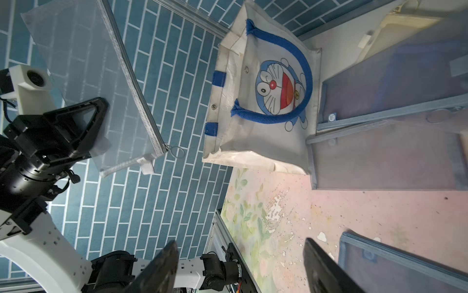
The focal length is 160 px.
Work out how far the canvas bag at column 259, row 125 is from the camera's viewpoint. A rough figure will do. Answer in a sentence. Relative to the camera, the canvas bag at column 259, row 125 sits at a depth of 34 cm.
Should the hand be moved left or right to match up with the canvas bag at column 259, row 125? Answer in a sentence. For alignment with the canvas bag at column 259, row 125, the direction of travel is right.
